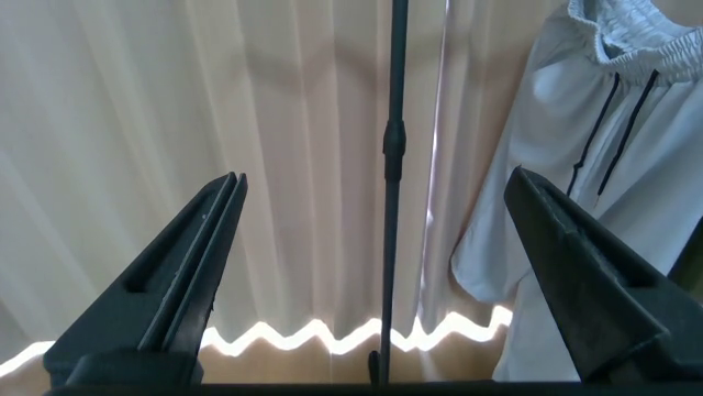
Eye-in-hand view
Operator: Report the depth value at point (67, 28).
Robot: Close to 59.4 centimetres.
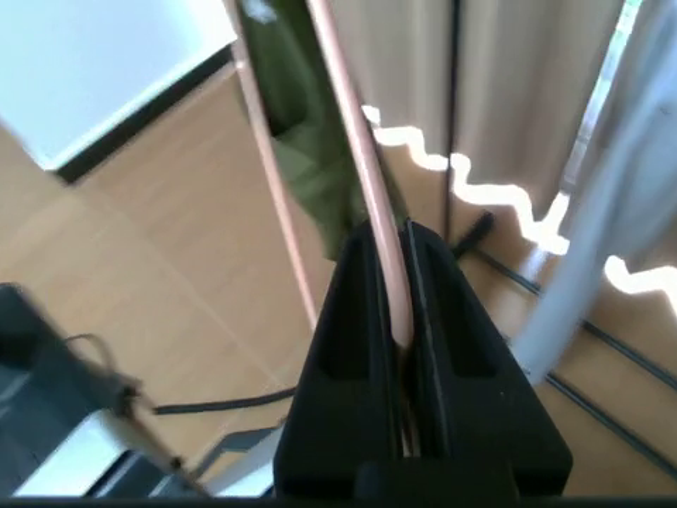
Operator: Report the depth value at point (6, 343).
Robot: Close to 43.6 centimetres.
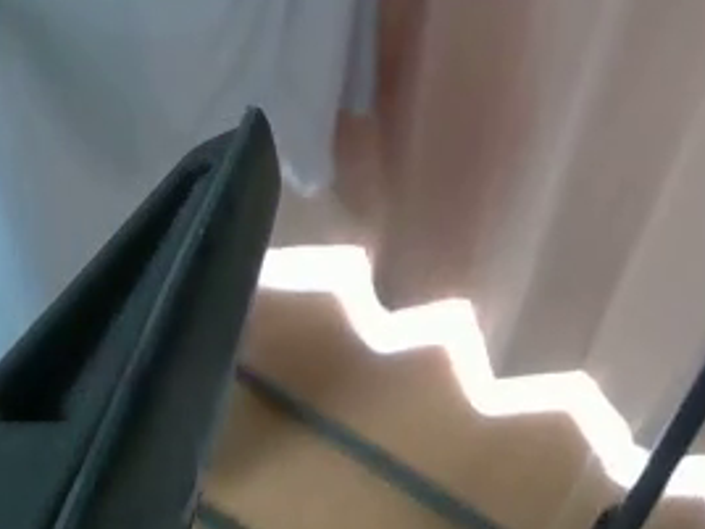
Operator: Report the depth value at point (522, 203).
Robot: Close to 81.2 centimetres.
